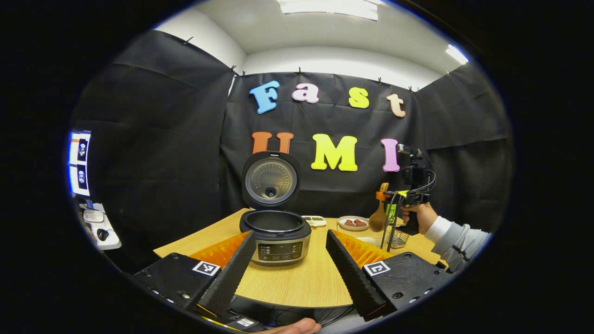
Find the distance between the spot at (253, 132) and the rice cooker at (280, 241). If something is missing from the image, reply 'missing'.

Looks like 92.5 cm.

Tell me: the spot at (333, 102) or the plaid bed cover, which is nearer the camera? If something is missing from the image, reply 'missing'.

missing

